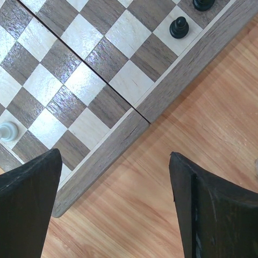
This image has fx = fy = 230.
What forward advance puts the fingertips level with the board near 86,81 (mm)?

88

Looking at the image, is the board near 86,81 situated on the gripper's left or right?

left

